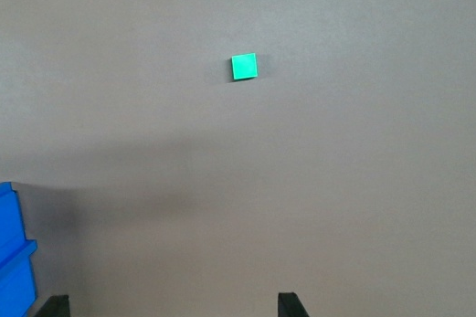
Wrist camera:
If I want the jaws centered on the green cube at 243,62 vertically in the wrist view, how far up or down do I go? 7.2 inches up
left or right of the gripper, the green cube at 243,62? right
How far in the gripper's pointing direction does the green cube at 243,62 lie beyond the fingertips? 15.8 inches
